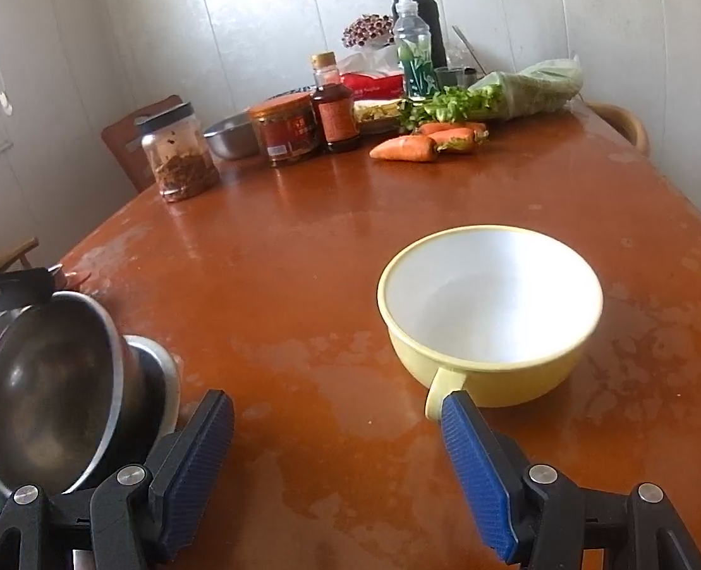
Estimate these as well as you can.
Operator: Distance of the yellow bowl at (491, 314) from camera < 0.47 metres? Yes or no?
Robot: yes
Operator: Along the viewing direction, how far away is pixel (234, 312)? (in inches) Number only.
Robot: 11.2
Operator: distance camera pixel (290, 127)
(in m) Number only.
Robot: 0.529
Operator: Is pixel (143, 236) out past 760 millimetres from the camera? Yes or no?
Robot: no
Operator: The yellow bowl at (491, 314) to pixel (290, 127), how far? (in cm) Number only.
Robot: 43.0
